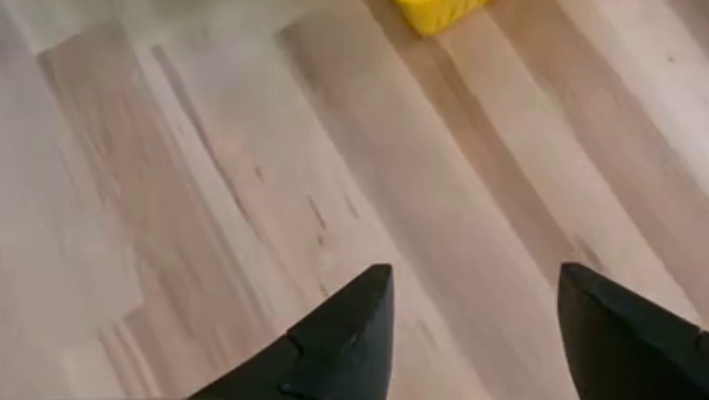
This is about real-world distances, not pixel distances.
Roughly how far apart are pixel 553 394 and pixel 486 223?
0.233 ft

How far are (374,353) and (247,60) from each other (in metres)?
0.180

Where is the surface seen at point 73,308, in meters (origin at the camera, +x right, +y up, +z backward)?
(-0.108, -0.042, -0.226)

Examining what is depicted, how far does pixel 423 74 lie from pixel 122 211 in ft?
0.444

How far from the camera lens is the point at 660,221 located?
0.203 metres

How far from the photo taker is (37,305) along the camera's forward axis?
0.228 metres

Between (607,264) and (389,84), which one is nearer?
(607,264)

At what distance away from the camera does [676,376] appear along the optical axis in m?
0.059

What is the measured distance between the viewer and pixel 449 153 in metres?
0.219

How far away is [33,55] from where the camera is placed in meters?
0.249

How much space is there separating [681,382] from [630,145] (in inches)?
6.94

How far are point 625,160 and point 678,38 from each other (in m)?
0.062

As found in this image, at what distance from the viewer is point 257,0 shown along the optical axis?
0.793 ft

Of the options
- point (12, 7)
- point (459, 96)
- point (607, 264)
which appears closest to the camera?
point (607, 264)

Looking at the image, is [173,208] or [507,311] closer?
[507,311]

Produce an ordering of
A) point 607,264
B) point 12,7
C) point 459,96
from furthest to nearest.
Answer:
point 12,7, point 459,96, point 607,264

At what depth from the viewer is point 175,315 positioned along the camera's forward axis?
0.221 meters

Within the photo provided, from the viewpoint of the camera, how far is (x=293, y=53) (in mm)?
235

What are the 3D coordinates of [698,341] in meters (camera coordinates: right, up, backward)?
(0.046, -0.019, -0.066)

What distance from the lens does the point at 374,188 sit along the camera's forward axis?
22.0 centimetres

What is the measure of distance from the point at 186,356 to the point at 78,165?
91 millimetres

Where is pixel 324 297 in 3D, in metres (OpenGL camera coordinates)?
(-0.011, -0.038, -0.215)

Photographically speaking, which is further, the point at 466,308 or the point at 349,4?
the point at 349,4
